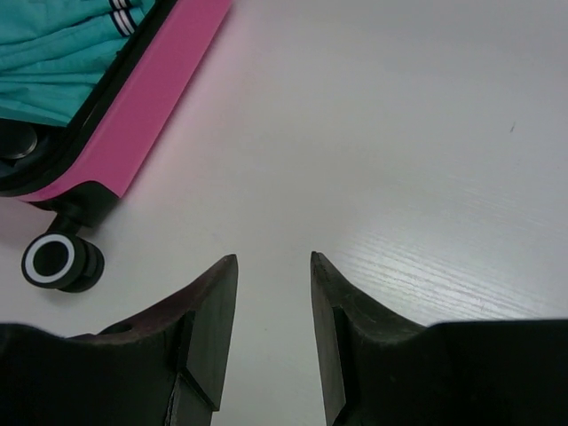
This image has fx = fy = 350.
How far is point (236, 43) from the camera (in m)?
0.45
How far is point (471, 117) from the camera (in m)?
0.36
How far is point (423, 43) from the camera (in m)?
0.41
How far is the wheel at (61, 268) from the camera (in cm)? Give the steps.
True size ≈ 5.2 cm
Opposite edges: (58, 289), (67, 234)
Apparent size = √((67 − 58)² + (289 − 234)²) = 56 px
Distance from the camera = focal length × true size ÷ apparent size = 350 × 5.2 ÷ 56 = 32.5 cm
